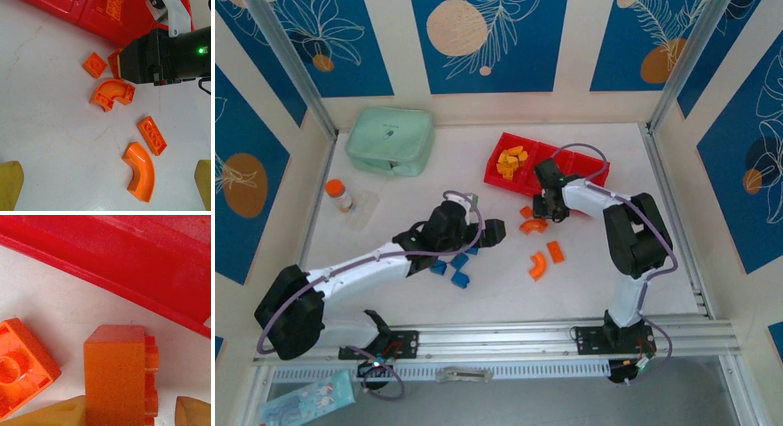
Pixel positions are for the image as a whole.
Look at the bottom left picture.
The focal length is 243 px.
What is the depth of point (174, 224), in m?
0.09
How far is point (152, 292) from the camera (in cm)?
6.8
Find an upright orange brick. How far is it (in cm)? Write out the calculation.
Pixel: (114, 389)
Endpoints: (86, 396), (157, 396)
Apparent size = 157 - 86 = 71 px
Real size ~ 2.4 cm
Depth = focal length * real size / apparent size = 243 * 2.4 / 71 = 8.2 cm
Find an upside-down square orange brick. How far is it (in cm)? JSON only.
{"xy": [5, 367], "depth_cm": 10.4}
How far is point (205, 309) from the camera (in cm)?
6.6
